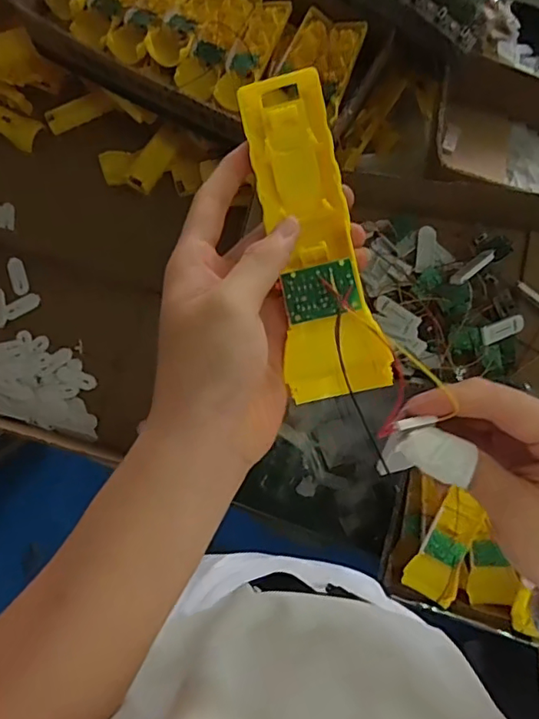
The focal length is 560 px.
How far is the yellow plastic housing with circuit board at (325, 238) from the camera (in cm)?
28.0
